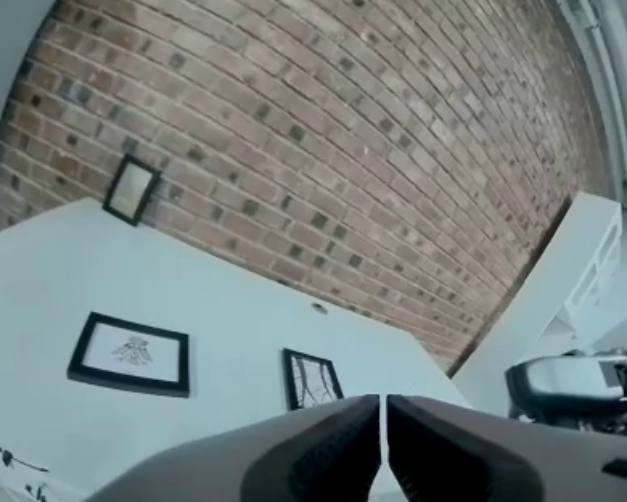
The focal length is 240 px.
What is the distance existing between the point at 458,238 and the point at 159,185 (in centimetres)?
105.0

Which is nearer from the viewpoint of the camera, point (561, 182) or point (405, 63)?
point (405, 63)

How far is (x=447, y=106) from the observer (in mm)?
693

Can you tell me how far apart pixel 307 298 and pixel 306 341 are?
9.72 inches

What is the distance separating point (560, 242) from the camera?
896 mm

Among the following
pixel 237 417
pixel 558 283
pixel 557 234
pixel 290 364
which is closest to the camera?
pixel 237 417

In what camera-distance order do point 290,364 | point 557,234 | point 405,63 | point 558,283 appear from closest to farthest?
point 290,364, point 405,63, point 558,283, point 557,234

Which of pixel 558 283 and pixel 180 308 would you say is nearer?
pixel 180 308

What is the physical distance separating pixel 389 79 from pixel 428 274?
2.394 feet

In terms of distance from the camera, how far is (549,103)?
73.3 cm

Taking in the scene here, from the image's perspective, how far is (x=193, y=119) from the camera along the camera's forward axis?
1.978 feet

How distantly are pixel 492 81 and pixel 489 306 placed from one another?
112.7 cm

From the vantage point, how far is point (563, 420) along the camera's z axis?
0.070 m

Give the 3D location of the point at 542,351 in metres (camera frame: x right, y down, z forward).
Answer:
(1.613, 0.715, 1.154)

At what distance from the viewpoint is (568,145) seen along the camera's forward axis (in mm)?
833

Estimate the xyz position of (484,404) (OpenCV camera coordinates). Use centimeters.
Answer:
(84.8, 80.2, 89.8)

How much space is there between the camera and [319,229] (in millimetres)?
769

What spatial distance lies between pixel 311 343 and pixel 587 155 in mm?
1933

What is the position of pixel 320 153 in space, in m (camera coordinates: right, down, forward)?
(0.013, -0.279, 0.691)

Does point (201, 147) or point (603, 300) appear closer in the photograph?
point (201, 147)

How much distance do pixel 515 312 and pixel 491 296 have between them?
167 millimetres

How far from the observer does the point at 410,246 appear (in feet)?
2.809

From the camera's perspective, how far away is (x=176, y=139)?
61.0 centimetres
